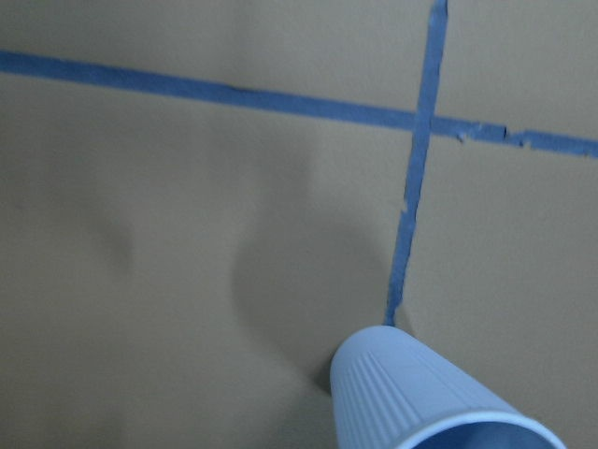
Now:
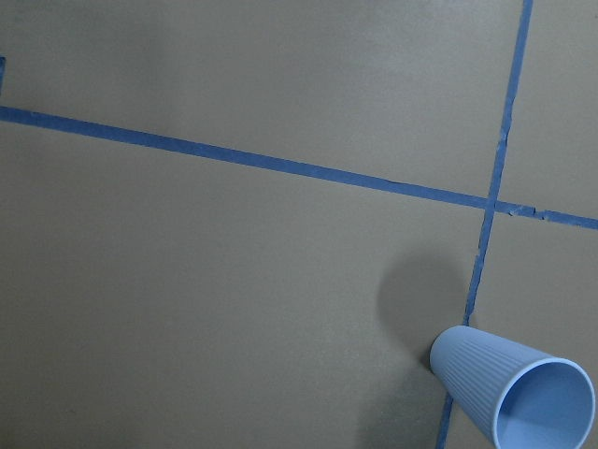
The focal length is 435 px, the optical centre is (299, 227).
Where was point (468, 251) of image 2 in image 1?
[386, 204]
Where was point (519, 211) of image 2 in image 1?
[478, 134]
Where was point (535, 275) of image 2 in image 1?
[511, 241]
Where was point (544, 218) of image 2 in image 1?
[523, 144]
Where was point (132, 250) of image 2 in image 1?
out of view
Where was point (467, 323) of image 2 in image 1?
[392, 321]
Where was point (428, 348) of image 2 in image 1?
[327, 361]
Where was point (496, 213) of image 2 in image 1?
[434, 138]
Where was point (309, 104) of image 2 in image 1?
out of view
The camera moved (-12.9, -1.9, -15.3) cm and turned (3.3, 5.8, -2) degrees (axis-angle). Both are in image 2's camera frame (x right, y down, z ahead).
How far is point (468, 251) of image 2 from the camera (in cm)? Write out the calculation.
Match in image 1: (386, 204)
Lens distortion: small
Without the rotation = (386, 204) rotated by (-3.3, -5.8, 2) degrees = (341, 231)
Parallax in x = 341 − 468 = -127 px
Pixels from centre = 341 − 299 = 42 px
Depth = (focal length × move right − pixels from centre × move ahead) ÷ parallax = (435 × (-12.9) − 42 × (-15.3)) ÷ (-127) = (-5611.5 − (-642.6)) ÷ (-127) = -4968.9 ÷ (-127) = 39.1 cm
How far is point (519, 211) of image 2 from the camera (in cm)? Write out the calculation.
Match in image 1: (478, 134)
Lens distortion: small
Without the rotation = (478, 134) rotated by (-3.3, -5.8, 2) degrees = (429, 168)
Parallax in x = 429 − 519 = -90 px
Pixels from centre = 429 − 299 = 130 px
Depth = (focal length × move right − pixels from centre × move ahead) ÷ parallax = (435 × (-12.9) − 130 × (-15.3)) ÷ (-90) = (-5611.5 − (-1989)) ÷ (-90) = -3622.5 ÷ (-90) = 40.2 cm
